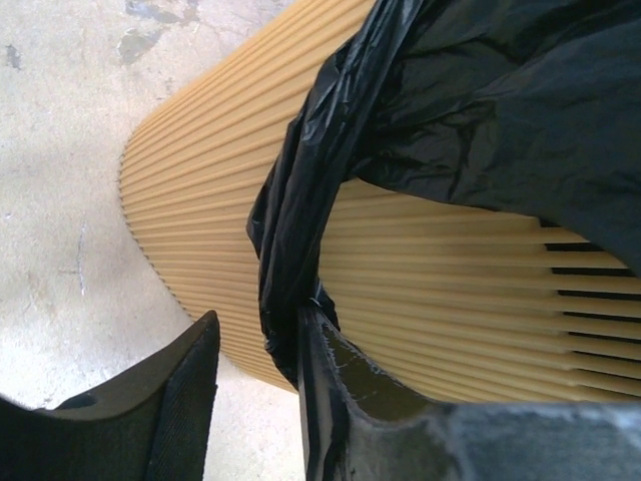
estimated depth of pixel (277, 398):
11.5 inches
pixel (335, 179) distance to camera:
4.1 inches
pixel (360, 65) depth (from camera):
3.6 inches
